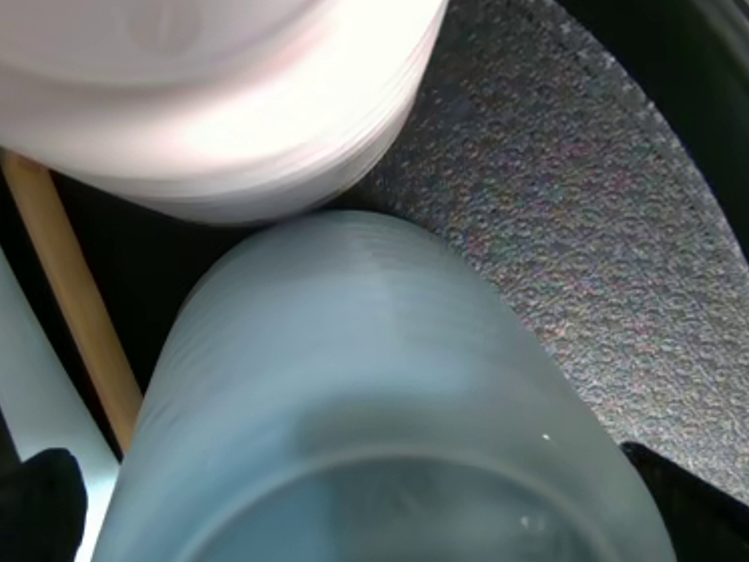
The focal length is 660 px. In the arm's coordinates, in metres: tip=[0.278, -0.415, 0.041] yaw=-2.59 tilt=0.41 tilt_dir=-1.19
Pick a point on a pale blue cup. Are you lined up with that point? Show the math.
Pale blue cup: pixel (360, 430)
Spot straight below the gripper: (324, 398)
Error right in the image ≈ -0.001 m
Error up in the image ≈ 0.019 m (as if seen from straight overhead; perspective puts the point's pixel below the landing spot)
Image right, in the arm's axes = (cos(yaw), sin(yaw)) = (cos(-2.59), sin(-2.59)) = (-0.852, -0.524)
Image up, in the arm's axes = (-sin(yaw), cos(yaw)) = (0.524, -0.852)
Move = error right · image right + error up · image up = -0.001 · (-0.852, -0.524) + 0.019 · (0.524, -0.852) = (0.011, -0.016) m
Target = tip + move = (0.278, -0.415) + (0.011, -0.016) = (0.289, -0.431) m
Distance to move = √(0.011² + (-0.016)²) = 0.019 m
Lined up (within 0.02 m)? 0.019 < 0.02, so yes
